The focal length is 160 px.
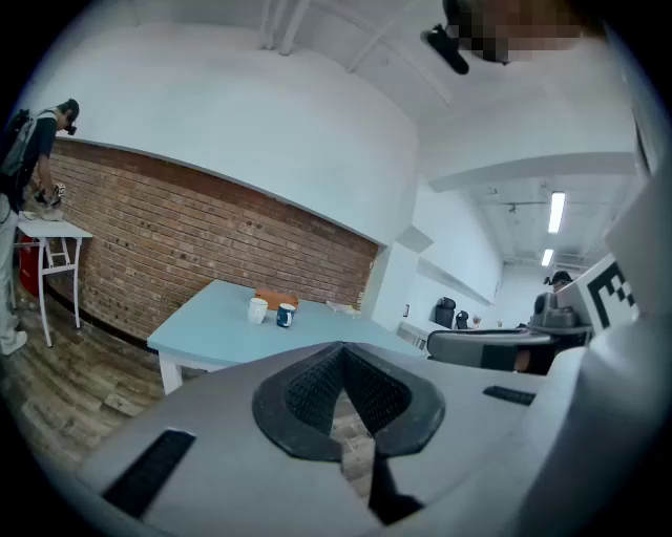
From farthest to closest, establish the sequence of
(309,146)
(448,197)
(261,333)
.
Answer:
(448,197) → (309,146) → (261,333)

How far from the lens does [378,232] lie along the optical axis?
131.6 centimetres

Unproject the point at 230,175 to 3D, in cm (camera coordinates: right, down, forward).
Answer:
(-65.9, -56.6, 78.7)

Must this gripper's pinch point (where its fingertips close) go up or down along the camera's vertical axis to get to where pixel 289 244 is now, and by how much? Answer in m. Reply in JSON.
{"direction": "up", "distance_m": 0.220}

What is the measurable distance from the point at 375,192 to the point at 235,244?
1.162 meters

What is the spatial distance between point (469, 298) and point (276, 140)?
407.6cm

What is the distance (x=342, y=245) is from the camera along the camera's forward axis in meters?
1.339

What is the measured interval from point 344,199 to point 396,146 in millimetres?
915

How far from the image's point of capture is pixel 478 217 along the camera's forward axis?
92.26 inches

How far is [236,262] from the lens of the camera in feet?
3.243

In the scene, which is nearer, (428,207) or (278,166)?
(278,166)

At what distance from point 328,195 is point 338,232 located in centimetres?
32.5

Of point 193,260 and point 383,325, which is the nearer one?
point 193,260

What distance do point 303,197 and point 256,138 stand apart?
0.526 m

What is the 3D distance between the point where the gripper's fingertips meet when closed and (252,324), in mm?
607

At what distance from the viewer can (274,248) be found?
109.6 cm

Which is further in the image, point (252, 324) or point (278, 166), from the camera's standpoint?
point (278, 166)

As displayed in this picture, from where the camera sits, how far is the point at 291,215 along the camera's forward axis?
1121mm

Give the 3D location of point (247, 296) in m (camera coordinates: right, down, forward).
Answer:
(-0.534, 0.172, 0.857)

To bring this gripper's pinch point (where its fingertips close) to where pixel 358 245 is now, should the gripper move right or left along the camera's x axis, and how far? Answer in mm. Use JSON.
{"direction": "right", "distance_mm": 180}

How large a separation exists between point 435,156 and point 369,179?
846mm

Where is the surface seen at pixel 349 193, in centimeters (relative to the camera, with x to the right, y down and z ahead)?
(8.8, -57.0, 115.3)

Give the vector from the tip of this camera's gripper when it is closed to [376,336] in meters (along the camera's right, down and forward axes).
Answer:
(0.221, 0.355, 0.771)

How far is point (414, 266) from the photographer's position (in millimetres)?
1496

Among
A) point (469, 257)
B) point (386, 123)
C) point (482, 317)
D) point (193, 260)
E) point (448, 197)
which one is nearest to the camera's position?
point (193, 260)

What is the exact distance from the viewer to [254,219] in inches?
39.74

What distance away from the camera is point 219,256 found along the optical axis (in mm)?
932
